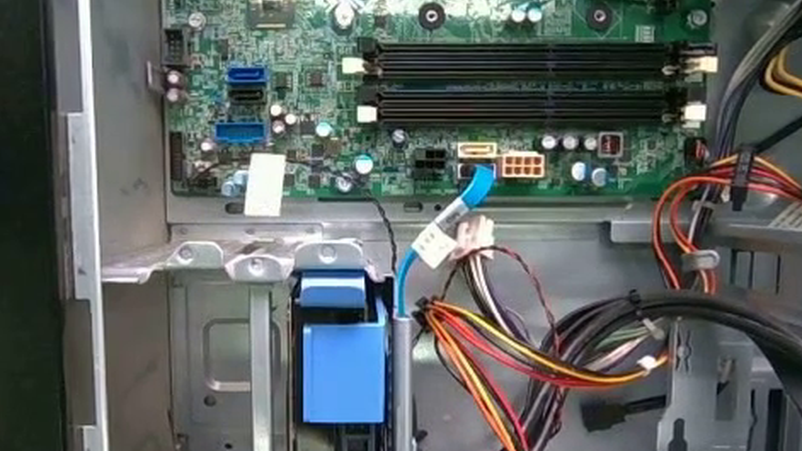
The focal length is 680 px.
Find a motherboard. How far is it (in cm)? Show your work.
Position in the image: (383, 19)
Edge pixels: (164, 23), (710, 23)
Size in pixels = 710 - 164 = 546 px
Real size ≈ 24.8 cm
Depth = focal length · real size / size in pixels = 680 · 24.8 / 546 = 30.9 cm
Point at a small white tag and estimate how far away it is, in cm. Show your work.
Position in the image: (266, 165)
Edge pixels: (261, 215), (267, 154)
Size in pixels = √((267 - 261)² + (215 - 154)²) = 61 px
Real size ≈ 2.4 cm
Depth = focal length · real size / size in pixels = 680 · 2.4 / 61 = 26.8 cm
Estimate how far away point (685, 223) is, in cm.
30.6
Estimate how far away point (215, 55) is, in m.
0.306
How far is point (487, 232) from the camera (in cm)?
31.6
